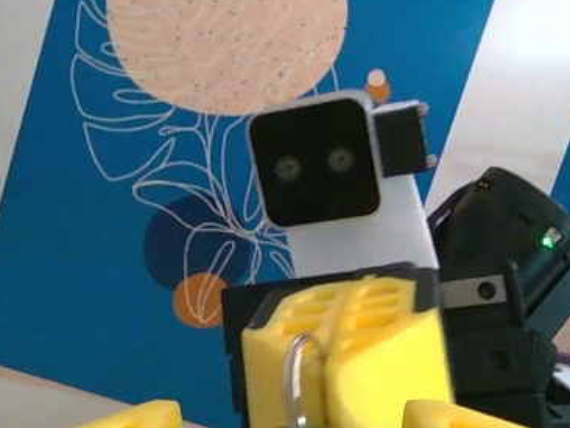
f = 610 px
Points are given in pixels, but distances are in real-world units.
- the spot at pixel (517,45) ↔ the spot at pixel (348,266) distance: 487 millimetres
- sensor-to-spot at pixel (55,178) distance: 620 millimetres
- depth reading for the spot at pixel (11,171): 618 millimetres
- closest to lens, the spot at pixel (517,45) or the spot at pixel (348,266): the spot at pixel (348,266)
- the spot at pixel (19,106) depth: 608 millimetres
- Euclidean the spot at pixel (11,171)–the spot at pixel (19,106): 67 millimetres
